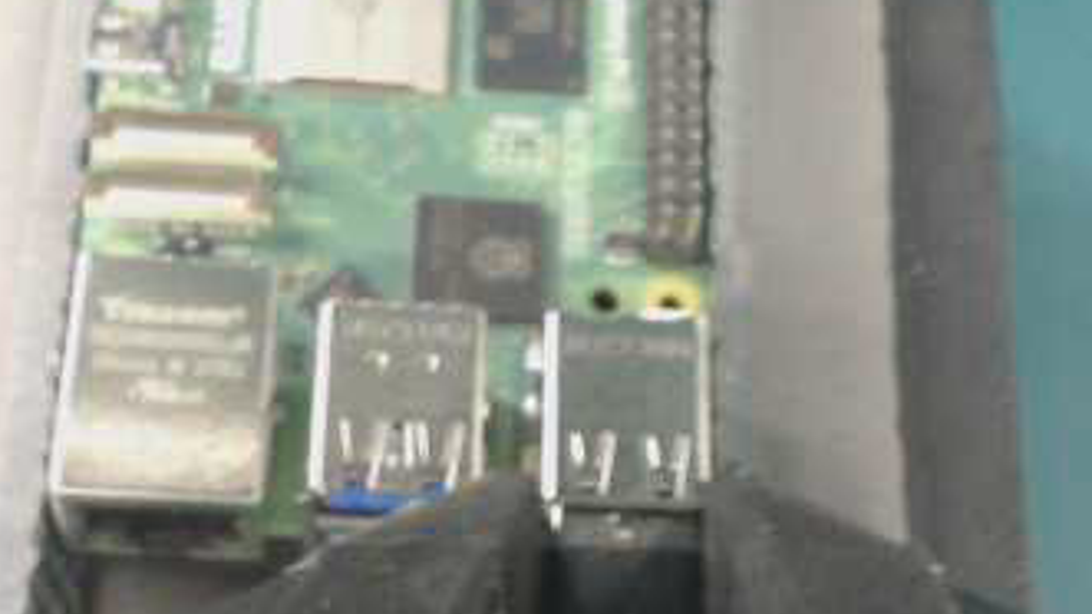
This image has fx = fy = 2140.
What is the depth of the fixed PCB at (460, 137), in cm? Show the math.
Real size ~ 5.5 cm
Edges: (94, 130), (704, 143)
Size in the image = sqrt((704 - 94)**2 + (143 - 130)**2) = 610 px
Distance = focal length * real size / size in the image = 2140 * 5.5 / 610 = 19.3 cm
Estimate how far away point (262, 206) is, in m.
0.188
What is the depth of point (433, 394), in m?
0.180
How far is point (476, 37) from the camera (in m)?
0.202
